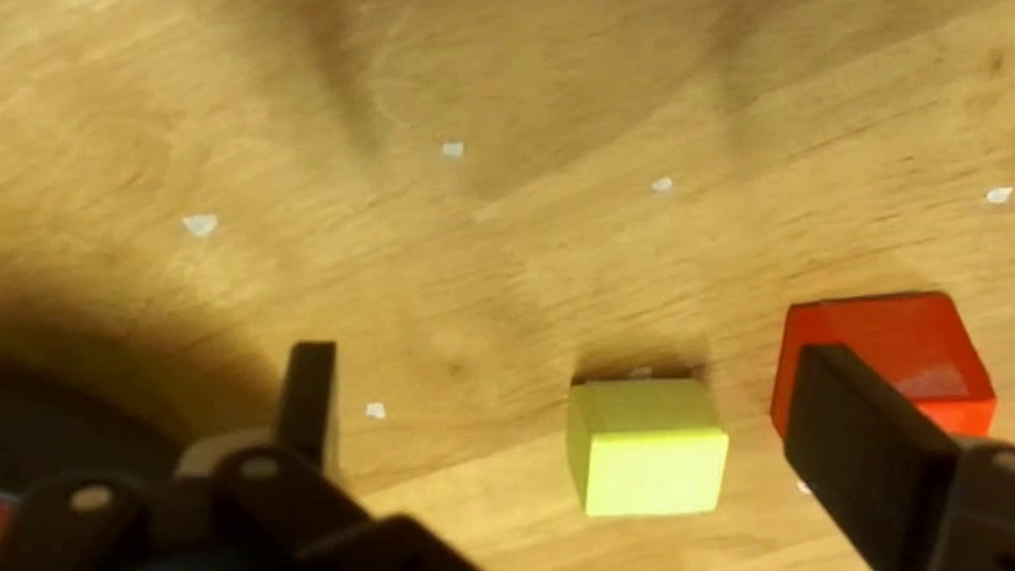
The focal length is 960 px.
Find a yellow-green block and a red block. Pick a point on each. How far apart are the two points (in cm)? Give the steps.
Yellow-green block: at (647, 440), depth ≈ 24.0 cm
Red block: at (905, 334), depth ≈ 24.1 cm
Gap across the image ≈ 7.0 cm
Depth gap = 24.1 − 24.0 = 0.1 cm
Distance = √(gap across the image² + depth gap²) = √(7.0² + 0.1²) = 7.0 cm
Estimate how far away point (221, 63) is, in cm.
21.0
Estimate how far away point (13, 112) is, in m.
0.215
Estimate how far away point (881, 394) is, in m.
0.139
